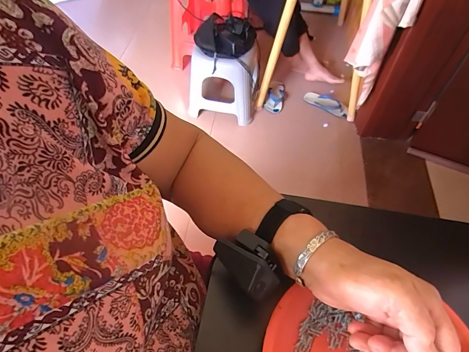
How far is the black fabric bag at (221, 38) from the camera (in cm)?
134.3
